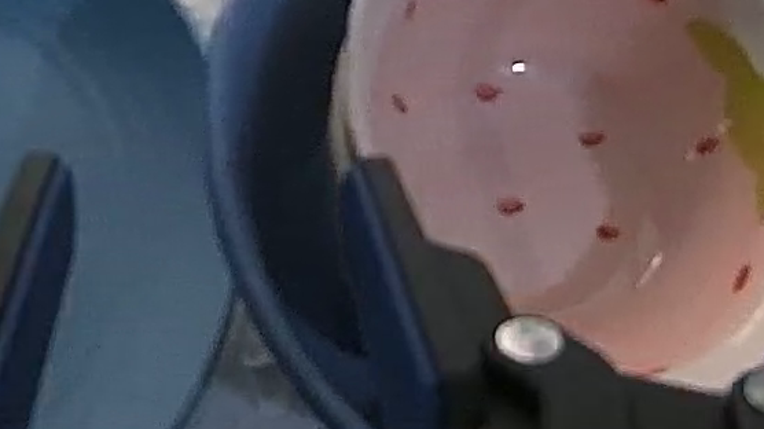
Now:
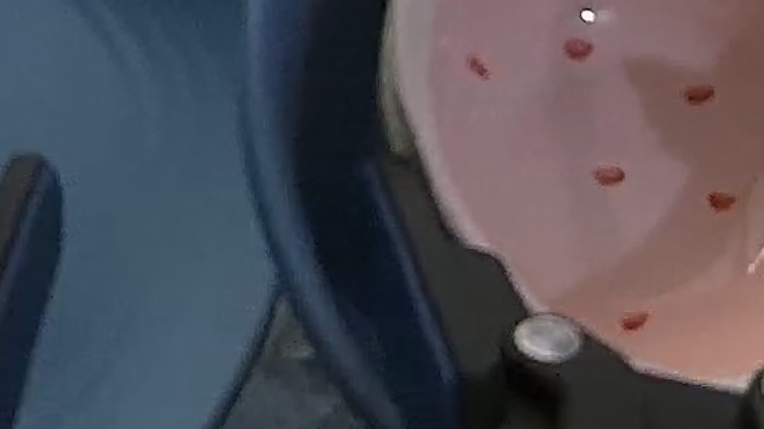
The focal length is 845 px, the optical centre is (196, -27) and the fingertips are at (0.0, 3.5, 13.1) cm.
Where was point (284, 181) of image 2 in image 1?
[241, 207]
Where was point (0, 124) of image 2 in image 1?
out of view
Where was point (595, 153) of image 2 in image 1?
[499, 185]
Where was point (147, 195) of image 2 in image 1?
[113, 226]
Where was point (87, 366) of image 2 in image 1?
[66, 374]
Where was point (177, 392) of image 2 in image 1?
[149, 393]
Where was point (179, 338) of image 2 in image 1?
[147, 348]
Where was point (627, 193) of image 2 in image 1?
[525, 221]
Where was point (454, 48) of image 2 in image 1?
[378, 95]
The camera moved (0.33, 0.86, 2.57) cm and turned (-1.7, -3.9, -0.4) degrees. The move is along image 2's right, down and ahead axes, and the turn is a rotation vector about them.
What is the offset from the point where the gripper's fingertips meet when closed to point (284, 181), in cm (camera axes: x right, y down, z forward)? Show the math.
Same point in image 1: (241, 207)
Lens distortion: too large to triangulate
Estimated depth ≈ 10.8 cm
Right of the camera = (x - centre x) × depth / focal length = (284 - 196) × 10.8 / 845 = 1.1 cm
Down from the camera = (y - centre y) × depth / focal length = (181 - (-27)) × 10.8 / 845 = 2.7 cm
Offset = (right, down, depth) - fingertips = (1.1, 2.7, 10.8) - (0.0, 3.5, 13.1) = (1.1, -0.8, -2.3) cm
Between the fingers? maybe
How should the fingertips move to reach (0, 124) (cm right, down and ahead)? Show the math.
Same point in image 1: out of view, so can't triangulate
Estimated depth ≈ 18.0 cm
Right of the camera ≈ -4.3 cm
Down from the camera ≈ 3.3 cm
Offset = (right, down, depth) - fingertips = (-4.3, 3.3, 18.0) - (0.0, 3.5, 13.1) = (-4.3, -0.2, 4.9) cm
Between the fingers? no
